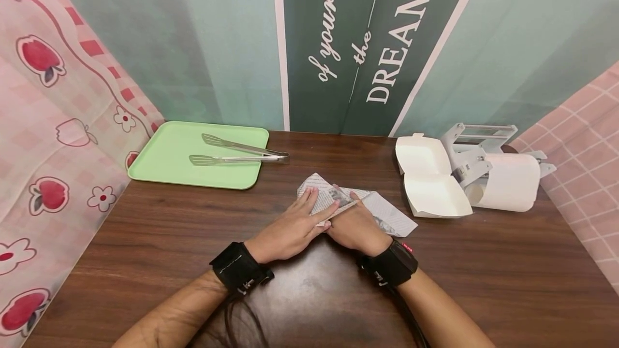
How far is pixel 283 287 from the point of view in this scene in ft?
1.32

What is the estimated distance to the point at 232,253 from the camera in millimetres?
341

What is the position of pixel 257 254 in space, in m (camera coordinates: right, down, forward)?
(-0.072, 0.136, 0.338)

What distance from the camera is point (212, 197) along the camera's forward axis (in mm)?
501

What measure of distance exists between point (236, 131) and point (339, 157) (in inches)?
11.38

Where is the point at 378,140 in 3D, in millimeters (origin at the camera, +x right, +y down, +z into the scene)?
(210, -107, 635)

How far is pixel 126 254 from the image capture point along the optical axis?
421 millimetres

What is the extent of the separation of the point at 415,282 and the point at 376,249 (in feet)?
0.23

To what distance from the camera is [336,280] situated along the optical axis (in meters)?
0.41

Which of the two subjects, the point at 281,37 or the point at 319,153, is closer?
the point at 281,37

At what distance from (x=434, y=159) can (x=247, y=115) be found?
0.50 metres

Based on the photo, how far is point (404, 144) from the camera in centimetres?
57.1

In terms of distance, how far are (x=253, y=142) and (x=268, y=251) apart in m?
0.34

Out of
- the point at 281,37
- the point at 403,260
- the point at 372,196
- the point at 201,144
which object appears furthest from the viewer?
the point at 201,144

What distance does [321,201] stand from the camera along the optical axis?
0.45m

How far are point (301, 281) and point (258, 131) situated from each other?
1.383 feet

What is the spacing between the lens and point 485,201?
46.1 centimetres

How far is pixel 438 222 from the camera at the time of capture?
484 millimetres

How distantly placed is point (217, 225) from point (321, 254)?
0.732 feet

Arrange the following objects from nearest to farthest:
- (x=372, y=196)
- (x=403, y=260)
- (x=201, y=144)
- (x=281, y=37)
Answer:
(x=403, y=260)
(x=281, y=37)
(x=372, y=196)
(x=201, y=144)

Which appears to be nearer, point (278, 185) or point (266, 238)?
point (266, 238)

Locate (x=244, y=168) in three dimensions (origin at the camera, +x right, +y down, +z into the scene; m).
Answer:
(-0.144, -0.016, 0.537)

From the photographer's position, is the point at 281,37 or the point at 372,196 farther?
the point at 372,196
